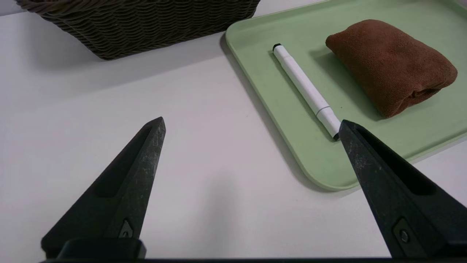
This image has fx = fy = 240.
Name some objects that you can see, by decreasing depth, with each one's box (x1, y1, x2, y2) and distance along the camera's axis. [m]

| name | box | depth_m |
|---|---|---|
| dark brown wicker basket | [16, 0, 260, 60] | 0.266 |
| green tray | [226, 0, 467, 190] | 0.263 |
| white marker | [273, 43, 340, 141] | 0.259 |
| brown cloth | [326, 20, 458, 118] | 0.244 |

